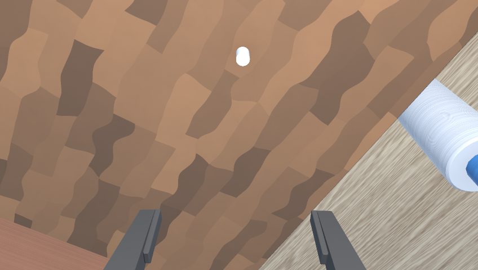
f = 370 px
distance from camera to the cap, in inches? 15.6 inches
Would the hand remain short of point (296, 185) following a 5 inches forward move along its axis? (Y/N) Y
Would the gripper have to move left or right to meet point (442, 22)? Right
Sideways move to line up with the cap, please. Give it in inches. Right by 0.2 inches
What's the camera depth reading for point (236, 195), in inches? 20.4 inches
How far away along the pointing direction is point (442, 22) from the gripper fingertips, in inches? 11.3 inches
